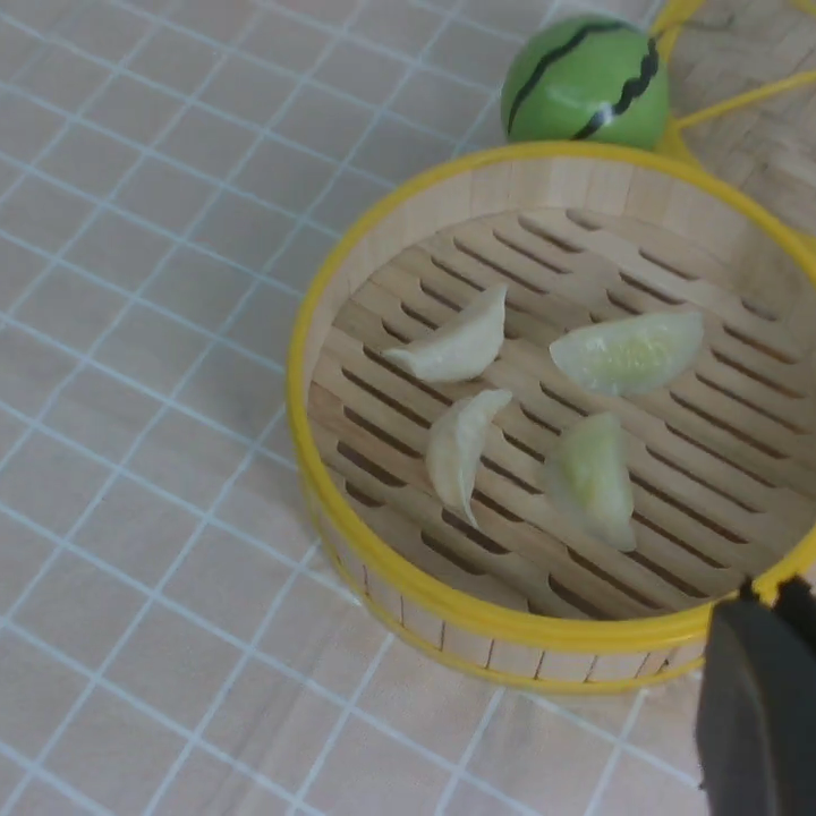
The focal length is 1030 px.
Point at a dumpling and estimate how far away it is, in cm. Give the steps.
Position in the image: (451, 355)
Edge pixels: (446, 323), (478, 374)
Size in pixels = √((478 − 446)² + (374 − 323)²) = 60 px
Actual size ≈ 2.5 cm
Depth = focal length × actual size / size in pixels = 1030 × 2.5 / 60 = 42.9 cm
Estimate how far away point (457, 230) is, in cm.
47.7
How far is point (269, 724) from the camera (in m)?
0.405
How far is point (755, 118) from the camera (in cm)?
48.7
